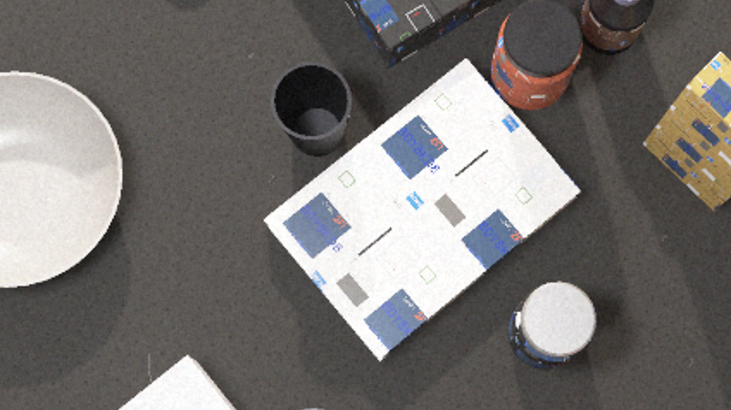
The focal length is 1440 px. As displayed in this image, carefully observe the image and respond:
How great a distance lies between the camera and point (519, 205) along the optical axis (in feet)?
4.028

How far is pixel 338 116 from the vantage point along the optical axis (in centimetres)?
125.4

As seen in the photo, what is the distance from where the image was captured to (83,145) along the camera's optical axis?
1.259m

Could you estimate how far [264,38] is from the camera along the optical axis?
1288 millimetres

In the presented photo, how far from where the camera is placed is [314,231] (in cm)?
122.6

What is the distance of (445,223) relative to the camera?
4.022 ft

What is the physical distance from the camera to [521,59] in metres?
1.165

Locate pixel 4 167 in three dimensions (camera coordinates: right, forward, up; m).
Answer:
(-0.309, 1.265, 0.032)

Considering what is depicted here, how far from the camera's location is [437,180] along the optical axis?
123.3 cm

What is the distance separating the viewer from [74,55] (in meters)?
1.287
